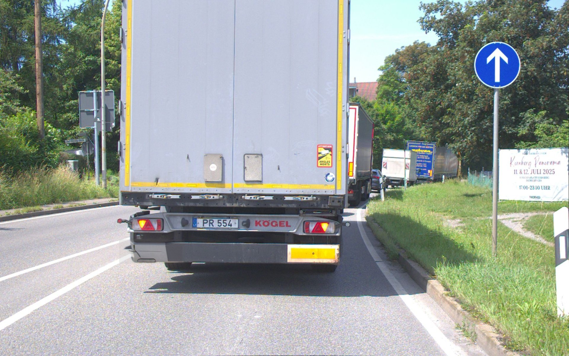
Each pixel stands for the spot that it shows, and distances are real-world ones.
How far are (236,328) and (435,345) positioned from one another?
5.95ft

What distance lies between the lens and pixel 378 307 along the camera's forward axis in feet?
35.2

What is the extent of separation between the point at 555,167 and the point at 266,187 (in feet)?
79.9

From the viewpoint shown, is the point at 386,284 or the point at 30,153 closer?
the point at 386,284

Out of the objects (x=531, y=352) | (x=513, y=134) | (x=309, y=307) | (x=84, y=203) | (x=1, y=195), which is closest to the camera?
(x=531, y=352)

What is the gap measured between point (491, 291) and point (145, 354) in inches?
154

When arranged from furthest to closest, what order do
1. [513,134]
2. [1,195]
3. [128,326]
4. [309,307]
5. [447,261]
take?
[513,134] > [1,195] > [447,261] > [309,307] > [128,326]

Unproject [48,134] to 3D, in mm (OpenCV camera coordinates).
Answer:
(-8414, -1432, 36544)

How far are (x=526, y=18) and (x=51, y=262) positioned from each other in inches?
1053

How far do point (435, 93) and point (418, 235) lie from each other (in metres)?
29.1

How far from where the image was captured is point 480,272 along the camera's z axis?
11.5 meters

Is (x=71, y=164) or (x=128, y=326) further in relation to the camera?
(x=71, y=164)

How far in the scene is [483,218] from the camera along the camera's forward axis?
1157 inches

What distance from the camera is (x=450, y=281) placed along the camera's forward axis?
11.2 metres

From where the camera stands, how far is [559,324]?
8128 mm

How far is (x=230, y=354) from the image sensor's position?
7.98 m

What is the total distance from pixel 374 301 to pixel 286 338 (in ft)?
8.75

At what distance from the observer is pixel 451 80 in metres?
46.8

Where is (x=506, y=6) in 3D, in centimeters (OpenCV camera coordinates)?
(886, -658, 4014)

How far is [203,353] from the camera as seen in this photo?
26.3 ft

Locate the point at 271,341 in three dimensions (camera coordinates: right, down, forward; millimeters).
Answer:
(-99, 1400, 8607)

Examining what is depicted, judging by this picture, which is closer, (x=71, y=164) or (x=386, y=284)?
(x=386, y=284)

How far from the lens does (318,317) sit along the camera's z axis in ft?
32.8
